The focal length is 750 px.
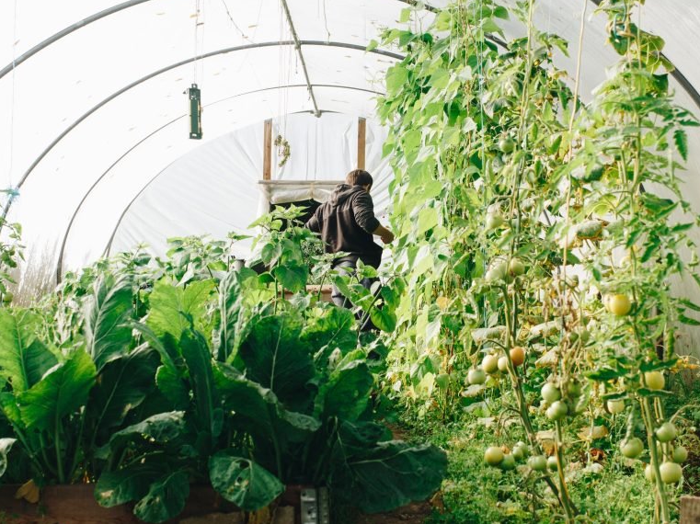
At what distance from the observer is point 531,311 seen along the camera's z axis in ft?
10.8

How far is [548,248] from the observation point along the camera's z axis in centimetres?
184

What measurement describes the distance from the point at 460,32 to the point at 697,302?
1.93 metres

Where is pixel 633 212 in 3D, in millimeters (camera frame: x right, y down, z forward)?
(582, -101, 1530)

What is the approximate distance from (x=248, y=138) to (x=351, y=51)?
126 inches

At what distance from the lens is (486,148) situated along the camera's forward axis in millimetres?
2854

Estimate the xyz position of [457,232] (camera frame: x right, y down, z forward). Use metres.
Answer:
(0.37, -0.10, 2.56)

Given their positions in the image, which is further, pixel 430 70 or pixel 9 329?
pixel 430 70

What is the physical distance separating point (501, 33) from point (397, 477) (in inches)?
80.8

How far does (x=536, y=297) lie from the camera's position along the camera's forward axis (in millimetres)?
3491

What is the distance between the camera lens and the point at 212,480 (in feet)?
6.31

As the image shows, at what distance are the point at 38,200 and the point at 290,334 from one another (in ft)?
19.4

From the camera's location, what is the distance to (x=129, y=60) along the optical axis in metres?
6.98

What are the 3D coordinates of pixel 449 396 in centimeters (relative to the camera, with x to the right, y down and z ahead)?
(52, 71, 393)

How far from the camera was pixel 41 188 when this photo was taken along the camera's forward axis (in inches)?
288

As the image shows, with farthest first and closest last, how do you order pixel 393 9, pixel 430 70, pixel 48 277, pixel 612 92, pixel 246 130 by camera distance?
pixel 246 130 → pixel 48 277 → pixel 393 9 → pixel 430 70 → pixel 612 92

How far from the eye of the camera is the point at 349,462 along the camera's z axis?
2.26 metres

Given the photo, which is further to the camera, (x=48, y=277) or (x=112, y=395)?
(x=48, y=277)

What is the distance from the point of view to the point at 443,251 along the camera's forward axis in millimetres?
3060

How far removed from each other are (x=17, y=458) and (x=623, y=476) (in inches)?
84.0

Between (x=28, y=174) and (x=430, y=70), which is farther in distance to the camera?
(x=28, y=174)

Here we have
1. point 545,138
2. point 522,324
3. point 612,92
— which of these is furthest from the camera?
point 522,324

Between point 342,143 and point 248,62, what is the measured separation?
295cm
